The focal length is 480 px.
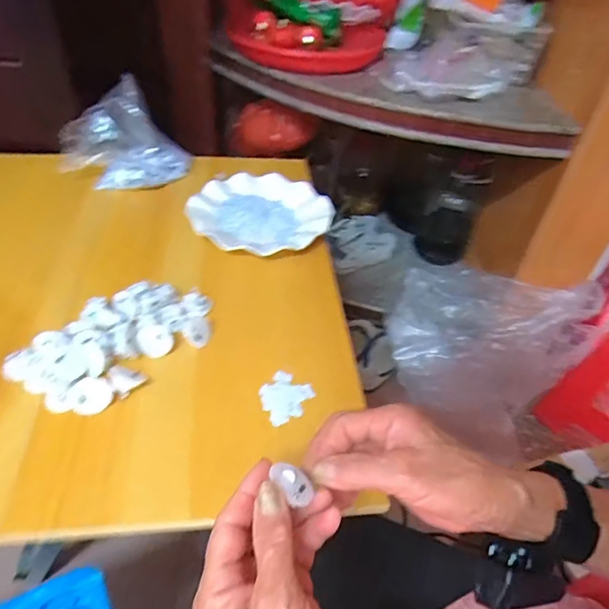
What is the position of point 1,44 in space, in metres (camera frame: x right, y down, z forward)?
(-0.447, -0.384, 0.702)

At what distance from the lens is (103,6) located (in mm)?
1057

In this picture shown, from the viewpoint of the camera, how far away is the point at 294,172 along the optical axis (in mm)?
802

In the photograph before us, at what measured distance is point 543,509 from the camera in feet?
1.003

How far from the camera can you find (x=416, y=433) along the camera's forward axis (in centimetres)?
30.9

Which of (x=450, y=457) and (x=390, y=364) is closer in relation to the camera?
(x=450, y=457)

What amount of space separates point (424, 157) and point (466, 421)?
683 mm

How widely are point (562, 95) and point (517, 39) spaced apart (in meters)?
0.202

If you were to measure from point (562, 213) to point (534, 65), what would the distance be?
1.020ft

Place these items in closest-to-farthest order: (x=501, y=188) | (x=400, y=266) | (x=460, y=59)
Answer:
(x=460, y=59) < (x=501, y=188) < (x=400, y=266)

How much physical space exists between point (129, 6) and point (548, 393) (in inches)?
49.88

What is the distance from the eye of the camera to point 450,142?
94.8 centimetres

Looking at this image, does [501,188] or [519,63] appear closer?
[519,63]

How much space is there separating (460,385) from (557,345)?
0.236 meters

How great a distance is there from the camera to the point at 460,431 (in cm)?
109.1

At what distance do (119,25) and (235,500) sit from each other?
45.75 inches

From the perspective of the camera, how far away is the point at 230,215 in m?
0.650

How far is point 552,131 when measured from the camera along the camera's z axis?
0.904 m

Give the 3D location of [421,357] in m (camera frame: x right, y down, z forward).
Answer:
(0.274, 0.124, 1.113)

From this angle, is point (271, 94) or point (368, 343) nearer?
point (271, 94)

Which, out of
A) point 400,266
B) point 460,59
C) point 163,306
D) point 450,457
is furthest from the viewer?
point 400,266

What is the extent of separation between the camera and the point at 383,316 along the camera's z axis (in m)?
1.310

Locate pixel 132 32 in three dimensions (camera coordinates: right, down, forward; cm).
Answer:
(-39.8, -63.1, 110.3)
